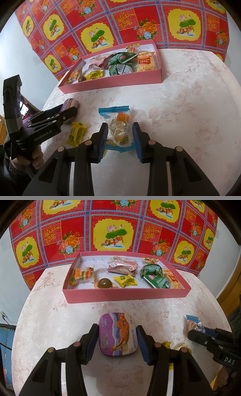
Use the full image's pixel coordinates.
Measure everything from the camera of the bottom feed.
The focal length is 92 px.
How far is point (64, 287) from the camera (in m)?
0.134
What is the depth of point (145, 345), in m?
0.078
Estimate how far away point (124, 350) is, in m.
0.098
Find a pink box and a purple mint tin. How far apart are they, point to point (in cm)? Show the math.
Pink box: at (126, 295), depth ≈ 15.4 cm
Purple mint tin: at (118, 333), depth ≈ 10.7 cm
Gap in the image plane ≈ 5.2 cm
Depth gap = 15.4 - 10.7 = 4.7 cm
Distance = sqrt(gap in the image plane^2 + depth gap^2) = sqrt(5.2^2 + 4.7^2) = 7.0 cm
